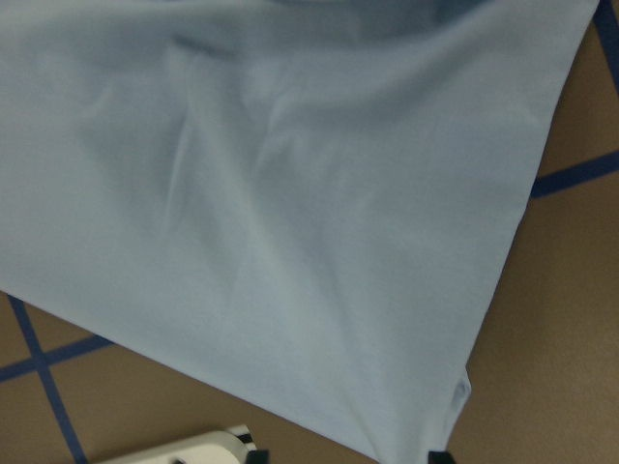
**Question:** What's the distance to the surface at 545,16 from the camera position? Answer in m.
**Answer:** Roughly 0.225 m.

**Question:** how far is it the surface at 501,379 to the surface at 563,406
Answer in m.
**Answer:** Roughly 0.035 m.

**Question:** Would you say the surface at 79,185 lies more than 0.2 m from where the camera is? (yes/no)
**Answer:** Yes.

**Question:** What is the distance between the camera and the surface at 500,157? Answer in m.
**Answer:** Roughly 0.237 m.

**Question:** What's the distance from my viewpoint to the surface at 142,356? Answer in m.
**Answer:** Roughly 0.288 m.

